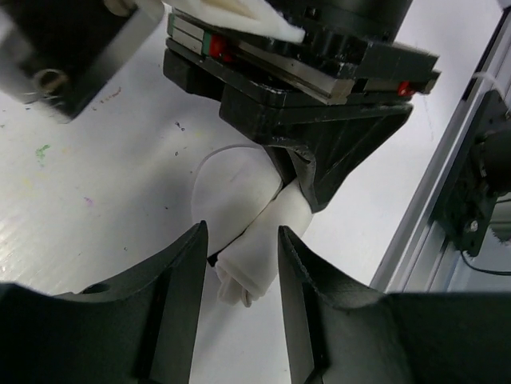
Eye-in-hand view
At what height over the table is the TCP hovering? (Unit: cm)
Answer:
3.7
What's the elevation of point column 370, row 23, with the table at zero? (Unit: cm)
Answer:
11.1
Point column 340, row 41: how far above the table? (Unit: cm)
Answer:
11.9
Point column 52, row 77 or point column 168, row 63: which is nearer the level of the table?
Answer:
point column 168, row 63
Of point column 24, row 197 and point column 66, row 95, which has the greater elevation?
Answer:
point column 66, row 95
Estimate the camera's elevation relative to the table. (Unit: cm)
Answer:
17.1
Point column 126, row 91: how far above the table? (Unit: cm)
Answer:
0.0
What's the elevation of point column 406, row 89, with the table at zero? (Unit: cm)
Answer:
9.3
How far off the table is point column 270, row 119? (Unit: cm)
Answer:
10.0
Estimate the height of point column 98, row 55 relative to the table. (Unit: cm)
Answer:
10.5
